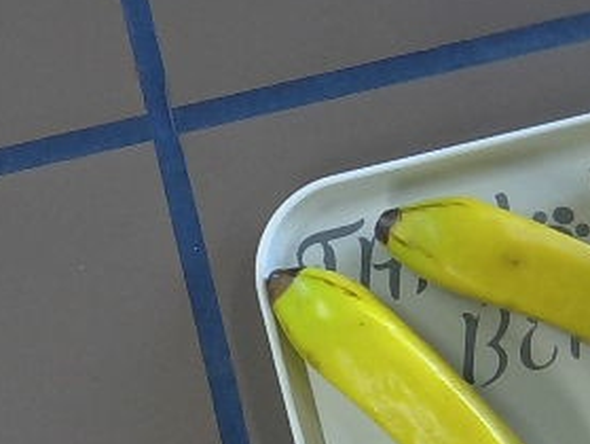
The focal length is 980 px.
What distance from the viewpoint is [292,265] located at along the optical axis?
35.8cm

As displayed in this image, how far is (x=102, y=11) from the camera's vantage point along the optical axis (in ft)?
1.19

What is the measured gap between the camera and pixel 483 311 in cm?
36.3

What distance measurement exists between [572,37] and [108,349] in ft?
0.67

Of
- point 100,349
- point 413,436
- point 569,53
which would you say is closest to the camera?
point 413,436

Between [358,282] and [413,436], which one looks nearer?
[413,436]

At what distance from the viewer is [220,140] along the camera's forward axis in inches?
14.25

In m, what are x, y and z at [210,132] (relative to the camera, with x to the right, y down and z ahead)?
(-0.031, -0.033, 0.362)

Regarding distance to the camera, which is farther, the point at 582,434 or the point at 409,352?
the point at 582,434

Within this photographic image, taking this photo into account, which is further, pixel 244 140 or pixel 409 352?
pixel 244 140

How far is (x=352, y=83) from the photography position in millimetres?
368

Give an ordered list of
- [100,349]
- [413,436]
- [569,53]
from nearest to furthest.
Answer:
[413,436] → [100,349] → [569,53]

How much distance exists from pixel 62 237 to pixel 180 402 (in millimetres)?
74

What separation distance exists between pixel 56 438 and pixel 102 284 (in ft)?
0.19

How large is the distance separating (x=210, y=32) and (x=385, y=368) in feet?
0.45

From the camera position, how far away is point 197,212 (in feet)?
1.18

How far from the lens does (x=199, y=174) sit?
1.181 ft

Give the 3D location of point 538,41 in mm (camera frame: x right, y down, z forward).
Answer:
(87, -65, 375)

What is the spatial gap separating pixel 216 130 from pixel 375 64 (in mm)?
62

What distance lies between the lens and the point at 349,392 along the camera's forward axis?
328 millimetres

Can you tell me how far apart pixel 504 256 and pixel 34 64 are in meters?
0.18

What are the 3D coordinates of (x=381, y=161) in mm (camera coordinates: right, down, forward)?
(31, -22, 367)

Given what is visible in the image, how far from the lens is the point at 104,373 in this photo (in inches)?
13.80
